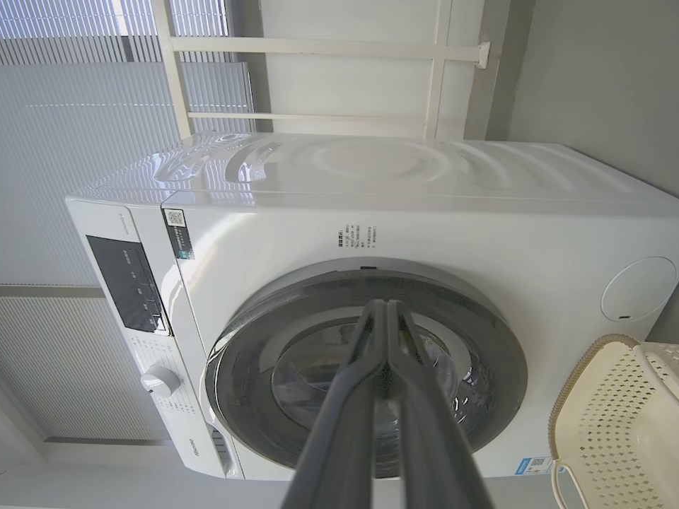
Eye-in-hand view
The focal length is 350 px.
point column 613, row 337 depth from viewpoint: 395 mm
point column 341, row 125–point column 20, row 474 distance: 2114 mm
distance camera to point column 245, row 147: 600 mm
point column 341, row 125 depth (from camera): 1050 mm
point column 20, row 474 distance from viewpoint: 1641 mm
point column 383, row 112 depth estimate: 1033 mm
estimated depth of point column 482, row 254: 401 mm
